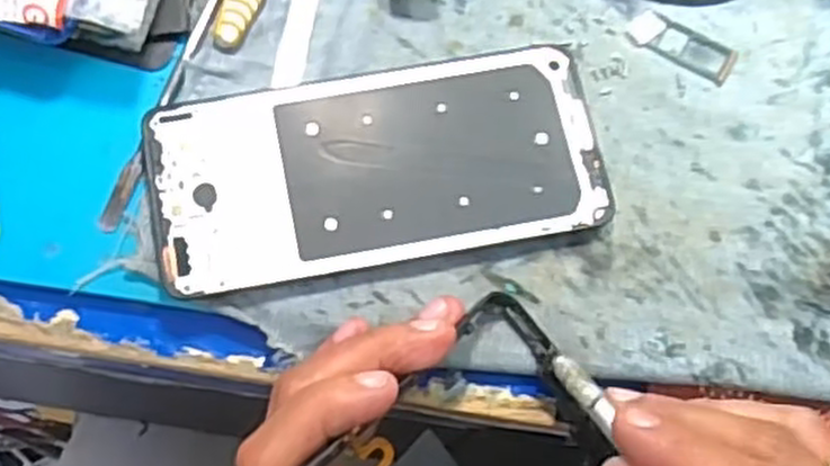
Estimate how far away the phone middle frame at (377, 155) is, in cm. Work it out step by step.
Edges: (148, 206), (593, 133)
Physical size ~ 16.0 cm
Size in the image = sqrt((593 - 148)**2 + (206 - 133)**2) = 451 px
Focal length ~ 860 px
Distance from the camera = focal length * physical size / size in the image = 860 * 16.0 / 451 = 30.5 cm
